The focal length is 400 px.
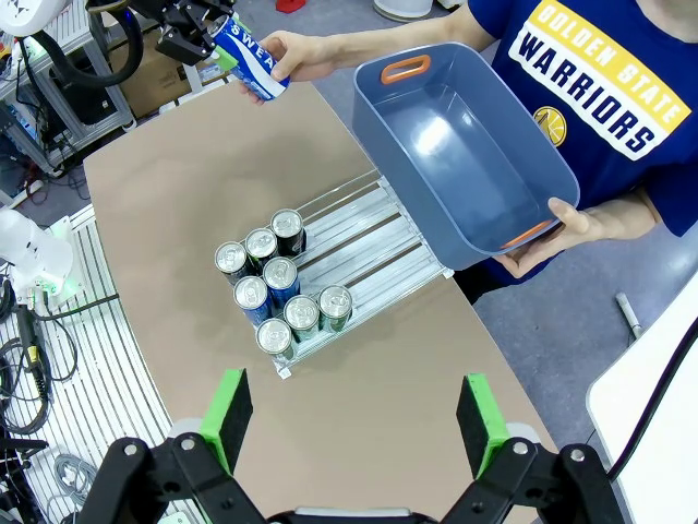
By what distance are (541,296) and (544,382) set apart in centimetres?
40.8

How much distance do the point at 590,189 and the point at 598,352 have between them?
1497mm

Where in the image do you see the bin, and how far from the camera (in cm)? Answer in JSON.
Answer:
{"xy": [458, 153], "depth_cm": 53.8}

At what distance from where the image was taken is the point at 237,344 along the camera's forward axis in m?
0.686

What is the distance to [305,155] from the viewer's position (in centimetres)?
82.0

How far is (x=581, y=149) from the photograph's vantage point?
51.1 centimetres

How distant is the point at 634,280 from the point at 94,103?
9.922 ft

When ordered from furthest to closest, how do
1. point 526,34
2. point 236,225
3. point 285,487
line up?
1. point 236,225
2. point 285,487
3. point 526,34

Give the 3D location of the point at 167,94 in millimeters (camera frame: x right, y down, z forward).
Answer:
(-973, -962, 1817)

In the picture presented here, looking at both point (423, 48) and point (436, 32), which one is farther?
point (436, 32)

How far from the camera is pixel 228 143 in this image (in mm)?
820

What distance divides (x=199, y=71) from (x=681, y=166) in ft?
6.963

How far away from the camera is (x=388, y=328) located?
2.335 feet

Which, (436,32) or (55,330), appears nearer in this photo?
(436,32)

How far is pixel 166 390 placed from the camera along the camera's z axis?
650 mm

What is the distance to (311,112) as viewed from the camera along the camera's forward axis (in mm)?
859

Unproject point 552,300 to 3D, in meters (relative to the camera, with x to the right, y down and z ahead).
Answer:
(0.982, 0.133, 1.715)

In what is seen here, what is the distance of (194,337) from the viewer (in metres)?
0.684

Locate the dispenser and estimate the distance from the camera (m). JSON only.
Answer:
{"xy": [365, 235], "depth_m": 0.764}
